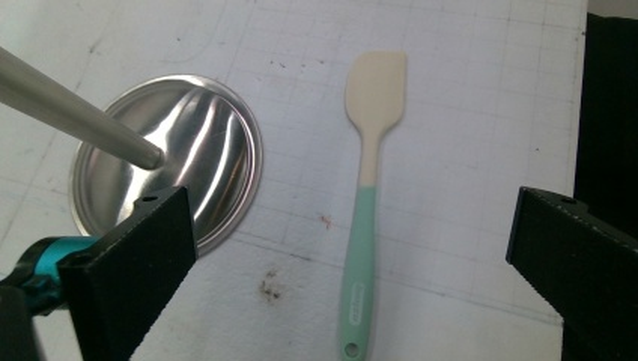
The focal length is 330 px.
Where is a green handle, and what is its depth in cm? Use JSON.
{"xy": [357, 286], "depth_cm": 20.1}
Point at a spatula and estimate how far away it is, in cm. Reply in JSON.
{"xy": [375, 87], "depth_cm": 23.6}
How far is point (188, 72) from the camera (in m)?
0.258
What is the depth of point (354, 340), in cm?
19.0
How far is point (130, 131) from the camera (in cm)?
19.3
